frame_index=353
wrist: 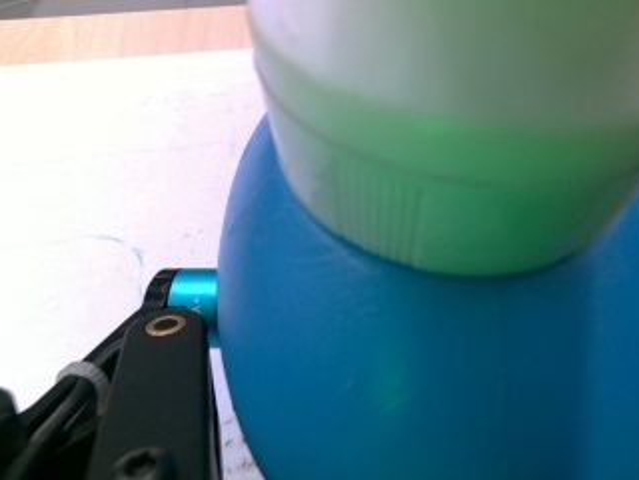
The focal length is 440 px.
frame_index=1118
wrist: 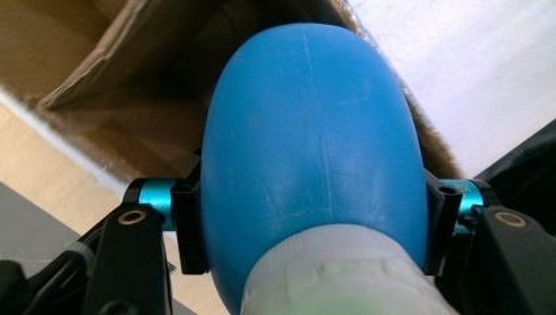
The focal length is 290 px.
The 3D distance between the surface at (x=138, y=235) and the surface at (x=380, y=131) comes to 64 mm.
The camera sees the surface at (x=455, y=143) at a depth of 295 mm.
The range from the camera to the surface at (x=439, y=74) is 267 mm.
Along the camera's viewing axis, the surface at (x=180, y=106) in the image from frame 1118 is 198 mm out.
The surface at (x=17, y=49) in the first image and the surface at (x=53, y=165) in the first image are 192 mm apart.
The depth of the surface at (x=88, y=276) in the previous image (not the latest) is 254 mm.
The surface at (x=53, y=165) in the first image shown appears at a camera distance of 310 mm.
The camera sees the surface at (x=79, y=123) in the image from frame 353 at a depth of 335 mm.
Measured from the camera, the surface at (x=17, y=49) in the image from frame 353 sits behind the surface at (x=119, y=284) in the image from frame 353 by 170 mm.
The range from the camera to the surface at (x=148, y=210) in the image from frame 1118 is 74 mm.
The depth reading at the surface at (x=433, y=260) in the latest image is 85 mm.
